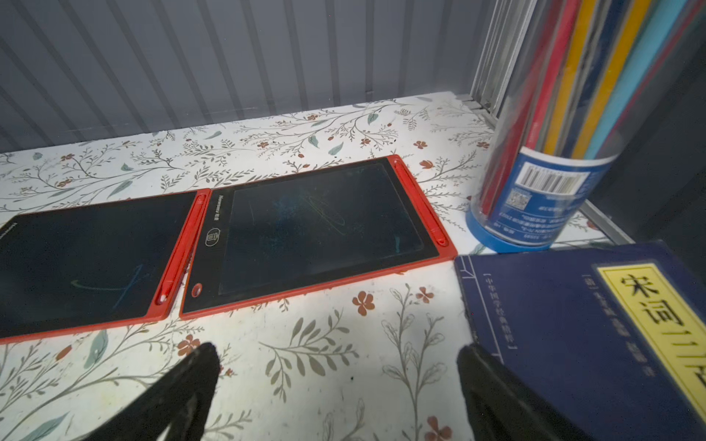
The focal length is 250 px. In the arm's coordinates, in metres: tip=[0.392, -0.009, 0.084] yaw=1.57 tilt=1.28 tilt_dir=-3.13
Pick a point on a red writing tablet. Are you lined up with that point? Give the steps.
Red writing tablet: pixel (321, 229)
Going straight down, the gripper lands at: (350, 403)
Offset right in the picture ≈ -0.024 m
Offset up in the picture ≈ 0.121 m
Picture right, in the arm's axes = (cos(yaw), sin(yaw)) = (cos(1.57), sin(1.57)) = (0.001, 1.000)
Picture up, in the arm's axes = (-sin(yaw), cos(yaw)) = (-1.000, 0.001)
Move = offset right × picture right + offset up × picture up = -0.024 × (0.001, 1.000) + 0.121 × (-1.000, 0.001) = (-0.121, -0.024) m
Goal = tip + move = (0.392, -0.009) + (-0.121, -0.024) = (0.271, -0.033) m
Distance to move = √((-0.121)² + (-0.024)²) = 0.123 m
Lined up (within 0.02 m)? 0.123 ≥ 0.02, so no
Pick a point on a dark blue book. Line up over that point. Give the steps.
Dark blue book: pixel (553, 325)
Going straight down, the gripper lands at: (350, 403)
Offset right in the picture ≈ 0.125 m
Offset up in the picture ≈ 0.034 m
Picture right, in the arm's axes = (cos(yaw), sin(yaw)) = (cos(1.57), sin(1.57)) = (0.001, 1.000)
Picture up, in the arm's axes = (-sin(yaw), cos(yaw)) = (-1.000, 0.001)
Move = offset right × picture right + offset up × picture up = 0.125 × (0.001, 1.000) + 0.034 × (-1.000, 0.001) = (-0.034, 0.125) m
Goal = tip + move = (0.392, -0.009) + (-0.034, 0.125) = (0.358, 0.116) m
Distance to move = √((-0.034)² + 0.125²) = 0.130 m
Lined up before moving (within 0.02 m)? 0.130 ≥ 0.02, so no
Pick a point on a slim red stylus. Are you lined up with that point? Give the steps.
Slim red stylus: pixel (420, 201)
Going straight down, the gripper lands at: (350, 403)
Offset right in the picture ≈ 0.070 m
Offset up in the picture ≈ 0.149 m
Picture right, in the arm's axes = (cos(yaw), sin(yaw)) = (cos(1.57), sin(1.57)) = (0.001, 1.000)
Picture up, in the arm's axes = (-sin(yaw), cos(yaw)) = (-1.000, 0.001)
Move = offset right × picture right + offset up × picture up = 0.070 × (0.001, 1.000) + 0.149 × (-1.000, 0.001) = (-0.149, 0.070) m
Goal = tip + move = (0.392, -0.009) + (-0.149, 0.070) = (0.243, 0.061) m
Distance to move = √((-0.149)² + 0.070²) = 0.165 m
Lined up (within 0.02 m)? 0.165 ≥ 0.02, so no
